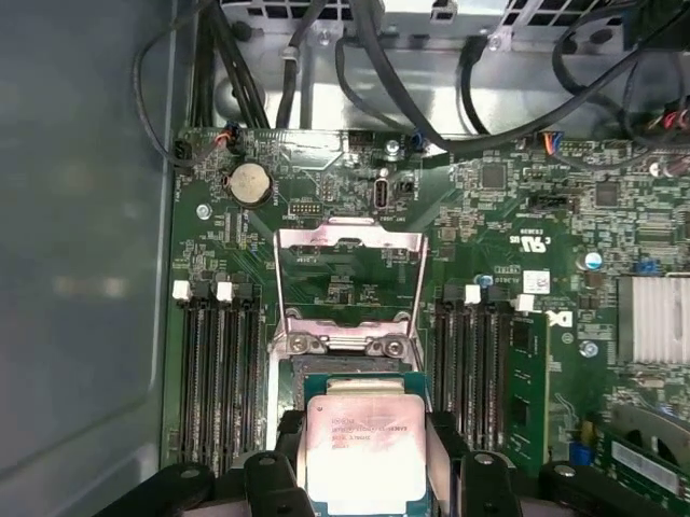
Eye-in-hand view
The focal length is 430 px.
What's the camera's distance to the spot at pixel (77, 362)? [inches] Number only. 5.8
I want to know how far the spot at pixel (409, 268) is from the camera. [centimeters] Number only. 21.4
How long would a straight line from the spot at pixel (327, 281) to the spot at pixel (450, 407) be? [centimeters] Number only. 8.6
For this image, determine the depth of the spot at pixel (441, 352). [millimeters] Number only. 209
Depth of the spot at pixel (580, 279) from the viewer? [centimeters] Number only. 21.3
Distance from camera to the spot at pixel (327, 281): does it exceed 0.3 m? no
